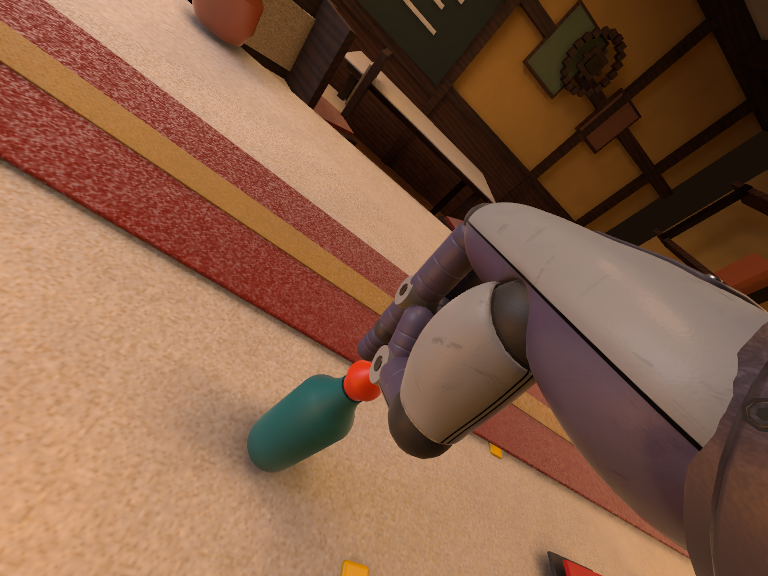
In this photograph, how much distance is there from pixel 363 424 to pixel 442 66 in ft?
12.30

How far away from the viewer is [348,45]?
1.60 meters

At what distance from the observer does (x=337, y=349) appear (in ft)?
1.72

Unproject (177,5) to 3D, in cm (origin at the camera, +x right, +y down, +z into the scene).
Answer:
(-61.2, -83.7, 91.5)

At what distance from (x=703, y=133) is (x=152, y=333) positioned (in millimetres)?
5124

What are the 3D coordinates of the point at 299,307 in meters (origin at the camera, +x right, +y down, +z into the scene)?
(-0.143, 0.033, 0.524)

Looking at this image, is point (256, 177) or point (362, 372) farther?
point (256, 177)

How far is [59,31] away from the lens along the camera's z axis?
1.753 ft

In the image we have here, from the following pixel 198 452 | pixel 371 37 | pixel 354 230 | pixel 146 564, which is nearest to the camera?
pixel 146 564

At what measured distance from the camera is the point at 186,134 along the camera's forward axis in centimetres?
59.2

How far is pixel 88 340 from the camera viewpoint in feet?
1.06

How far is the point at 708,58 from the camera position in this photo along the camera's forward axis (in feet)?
9.94

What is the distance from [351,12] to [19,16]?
135.14 inches

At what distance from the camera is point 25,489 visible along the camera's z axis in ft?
0.80

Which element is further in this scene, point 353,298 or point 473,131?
point 473,131

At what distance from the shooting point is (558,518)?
670 mm

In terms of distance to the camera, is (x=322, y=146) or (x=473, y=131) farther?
(x=473, y=131)

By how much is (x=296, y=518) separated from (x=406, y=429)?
351mm

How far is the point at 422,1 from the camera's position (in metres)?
2.91

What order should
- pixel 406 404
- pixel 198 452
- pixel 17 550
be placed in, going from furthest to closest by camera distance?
pixel 198 452, pixel 17 550, pixel 406 404

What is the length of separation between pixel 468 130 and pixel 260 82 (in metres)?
3.17

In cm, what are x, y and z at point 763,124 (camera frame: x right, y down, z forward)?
(401.0, -172.8, 326.3)

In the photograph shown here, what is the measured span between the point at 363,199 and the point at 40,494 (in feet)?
2.87
